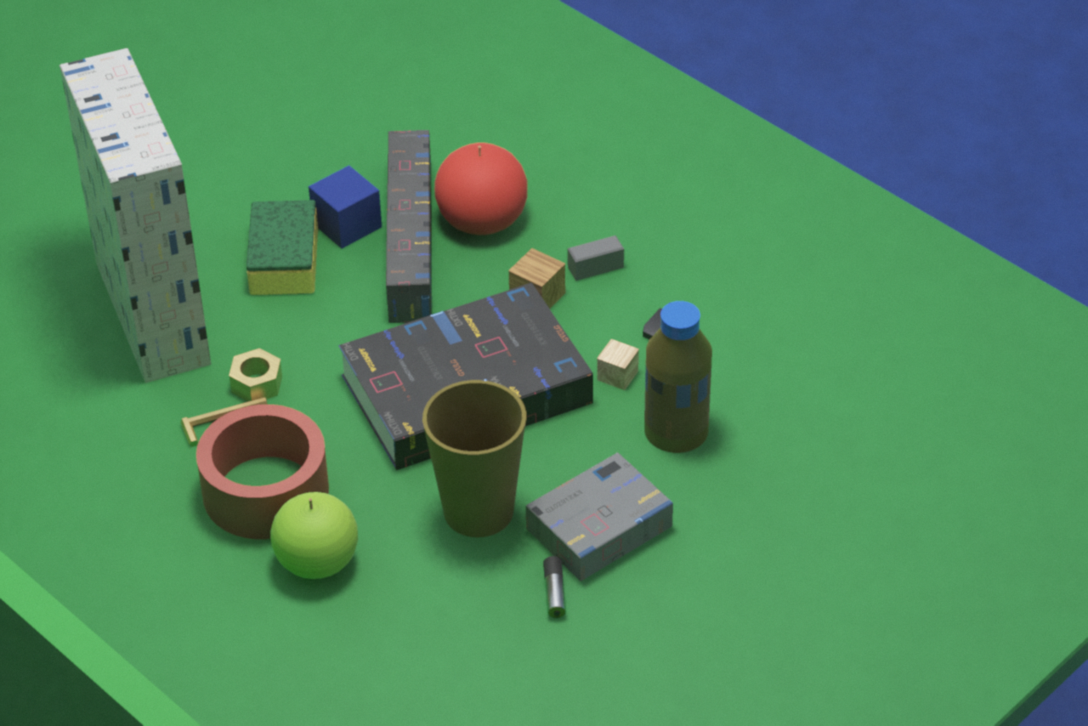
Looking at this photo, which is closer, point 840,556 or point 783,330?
point 840,556

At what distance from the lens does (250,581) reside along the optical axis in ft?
6.28

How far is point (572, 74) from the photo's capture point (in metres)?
2.35

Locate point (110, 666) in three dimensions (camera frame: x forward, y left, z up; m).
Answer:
(1.296, 0.224, -0.156)

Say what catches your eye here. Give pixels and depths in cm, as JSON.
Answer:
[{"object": "hex key", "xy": [211, 417], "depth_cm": 203.0}, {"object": "block", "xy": [617, 364], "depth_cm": 204.0}]

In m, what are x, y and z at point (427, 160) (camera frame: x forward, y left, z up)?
(2.196, 0.102, 0.177)

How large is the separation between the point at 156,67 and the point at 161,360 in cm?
41.9

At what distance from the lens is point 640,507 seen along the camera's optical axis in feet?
6.31

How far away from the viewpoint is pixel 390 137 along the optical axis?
221.9 centimetres

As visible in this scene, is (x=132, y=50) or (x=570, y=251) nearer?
(x=570, y=251)

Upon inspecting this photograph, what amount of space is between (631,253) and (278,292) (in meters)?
0.30

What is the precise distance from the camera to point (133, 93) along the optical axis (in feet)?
6.53

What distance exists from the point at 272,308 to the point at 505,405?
30.4 centimetres

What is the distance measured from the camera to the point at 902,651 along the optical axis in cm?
185.7

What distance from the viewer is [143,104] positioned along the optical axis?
6.495 ft

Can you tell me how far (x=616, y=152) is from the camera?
227.0 centimetres

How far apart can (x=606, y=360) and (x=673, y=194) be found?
0.802 feet

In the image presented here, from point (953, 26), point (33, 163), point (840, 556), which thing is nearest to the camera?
point (840, 556)
